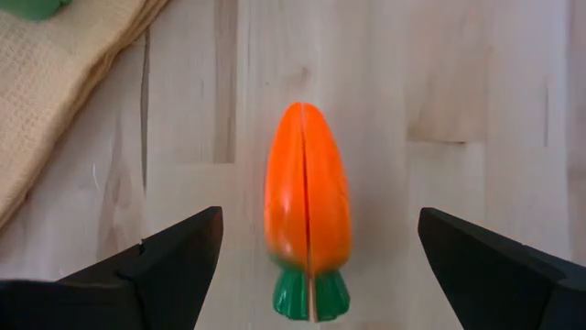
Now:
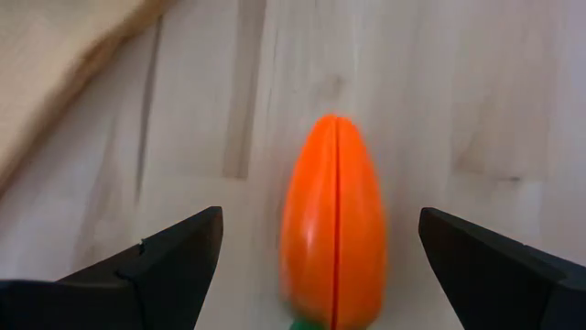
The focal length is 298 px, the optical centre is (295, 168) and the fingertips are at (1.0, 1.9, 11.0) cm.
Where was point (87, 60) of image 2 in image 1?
[90, 75]
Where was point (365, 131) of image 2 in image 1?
[329, 113]
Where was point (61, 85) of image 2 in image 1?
[71, 99]
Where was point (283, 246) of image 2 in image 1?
[266, 216]
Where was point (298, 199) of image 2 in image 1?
[275, 176]
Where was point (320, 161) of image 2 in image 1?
[290, 143]
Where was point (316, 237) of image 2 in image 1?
[291, 207]
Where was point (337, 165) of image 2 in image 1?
[304, 146]
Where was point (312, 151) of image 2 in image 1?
[284, 135]
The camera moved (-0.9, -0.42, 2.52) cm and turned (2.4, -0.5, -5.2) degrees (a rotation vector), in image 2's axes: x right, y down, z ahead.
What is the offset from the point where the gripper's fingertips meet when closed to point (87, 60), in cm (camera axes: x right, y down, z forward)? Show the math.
Same point in image 1: (90, 75)
Lens distortion: small
Corrected for the turn = (90, 75) rotated by (-2.4, 0.5, 5.2) degrees = (105, 71)
Shift in x = 105 − 87 = 18 px
Pixels from centre = 105 − 295 = -190 px
Depth = (focal length × move right − pixels from centre × move ahead) ÷ shift = (298 × (-0.9) − (-190) × 2.52) ÷ 18 = (-268.2 − (-478.8)) ÷ 18 = 210.6 ÷ 18 = 11.7 cm
Right of the camera = (x − centre x) × depth ÷ focal length = (87 − 295) × 11.7 ÷ 298 = -8.2 cm
Down from the camera = (y − centre y) × depth ÷ focal length = (60 − 168) × 11.7 ÷ 298 = -4.2 cm
Offset = (right, down, depth) − fingertips = (-8.2, -4.2, 11.7) − (1.0, 1.9, 11.0) = (-9.2, -6.1, 0.7) cm
Between the fingers? no
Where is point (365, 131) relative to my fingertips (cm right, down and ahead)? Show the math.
Same point in image 1: (329, 113)
Lens distortion: small
Corrected for the turn = (329, 113) rotated by (-2.4, 0.5, 5.2) degrees = (336, 129)
Shift in x = 336 − 365 = -29 px
Pixels from centre = 336 − 295 = 41 px
Depth = (focal length × move right − pixels from centre × move ahead) ÷ shift = (298 × (-0.9) − 41 × 2.52) ÷ (-29) = (-268.2 − 103.32) ÷ (-29) = -371.52 ÷ (-29) = 12.8 cm
Right of the camera = (x − centre x) × depth ÷ focal length = (365 − 295) × 12.8 ÷ 298 = 3.0 cm
Down from the camera = (y − centre y) × depth ÷ focal length = (131 − 168) × 12.8 ÷ 298 = -1.6 cm
Offset = (right, down, depth) − fingertips = (3.0, -1.6, 12.8) − (1.0, 1.9, 11.0) = (2.0, -3.5, 1.8) cm
Between the fingers? no
